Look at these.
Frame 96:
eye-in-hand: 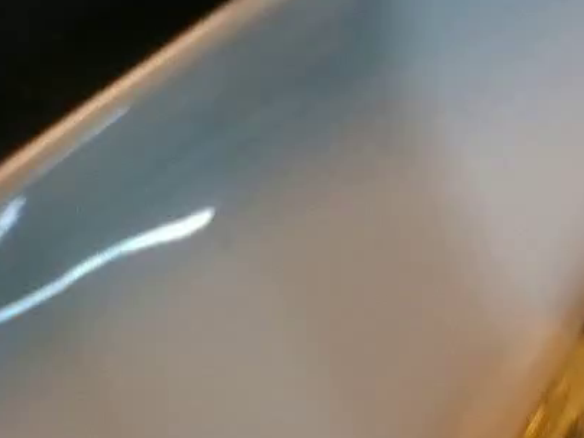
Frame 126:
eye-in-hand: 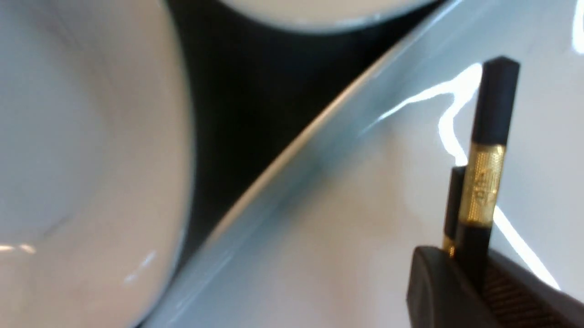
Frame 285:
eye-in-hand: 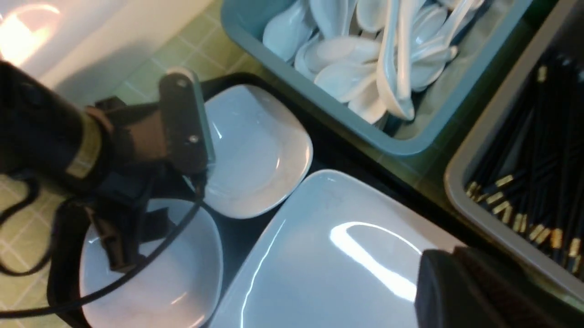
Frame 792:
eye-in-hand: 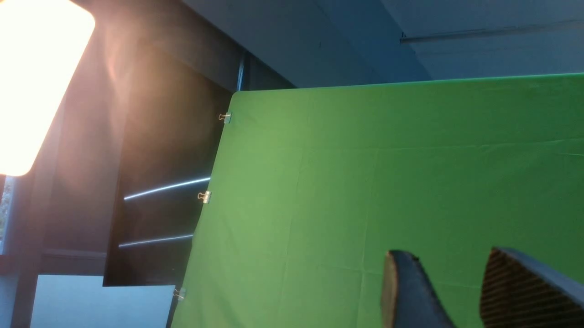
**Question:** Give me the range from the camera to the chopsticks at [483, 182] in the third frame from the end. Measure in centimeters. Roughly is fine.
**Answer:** 9

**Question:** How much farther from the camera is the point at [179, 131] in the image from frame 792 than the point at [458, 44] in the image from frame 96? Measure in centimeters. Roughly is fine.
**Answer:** 101

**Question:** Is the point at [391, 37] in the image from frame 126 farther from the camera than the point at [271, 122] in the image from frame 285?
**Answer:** No

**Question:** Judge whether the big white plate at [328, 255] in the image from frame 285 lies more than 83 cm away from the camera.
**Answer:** No

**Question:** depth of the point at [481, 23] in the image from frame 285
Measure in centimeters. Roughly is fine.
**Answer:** 45

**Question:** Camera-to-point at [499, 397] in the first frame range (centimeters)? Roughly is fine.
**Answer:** 15

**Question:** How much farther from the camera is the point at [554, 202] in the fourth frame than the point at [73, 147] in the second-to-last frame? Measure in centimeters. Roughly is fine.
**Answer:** 41

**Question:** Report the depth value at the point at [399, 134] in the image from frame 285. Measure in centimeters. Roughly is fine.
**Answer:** 40

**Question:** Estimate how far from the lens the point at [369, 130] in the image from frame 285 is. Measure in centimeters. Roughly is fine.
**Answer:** 36

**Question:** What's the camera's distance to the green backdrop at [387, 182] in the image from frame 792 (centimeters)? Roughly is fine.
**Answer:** 81

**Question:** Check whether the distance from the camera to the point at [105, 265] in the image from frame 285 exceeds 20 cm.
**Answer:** Yes

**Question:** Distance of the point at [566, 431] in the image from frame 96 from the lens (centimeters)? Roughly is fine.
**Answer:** 15

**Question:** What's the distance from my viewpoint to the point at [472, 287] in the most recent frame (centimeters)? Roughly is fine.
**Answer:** 68

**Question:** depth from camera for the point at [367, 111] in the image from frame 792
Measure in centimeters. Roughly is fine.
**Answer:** 89

